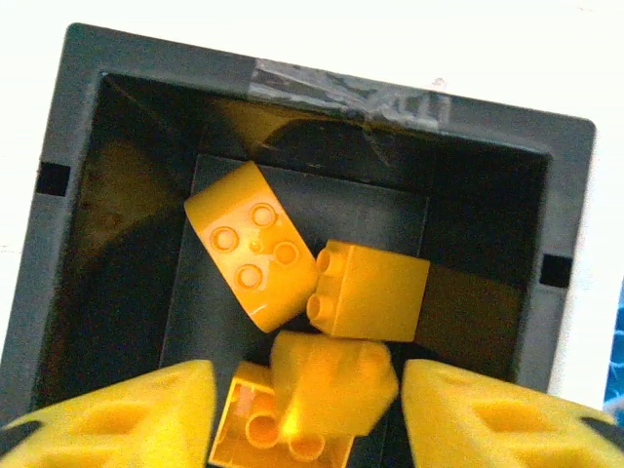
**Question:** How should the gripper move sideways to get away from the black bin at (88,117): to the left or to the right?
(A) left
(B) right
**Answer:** (B) right

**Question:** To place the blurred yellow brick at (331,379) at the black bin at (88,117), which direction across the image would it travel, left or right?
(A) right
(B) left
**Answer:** (B) left

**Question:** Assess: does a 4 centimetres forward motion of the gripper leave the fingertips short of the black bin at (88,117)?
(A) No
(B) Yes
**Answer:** (A) No

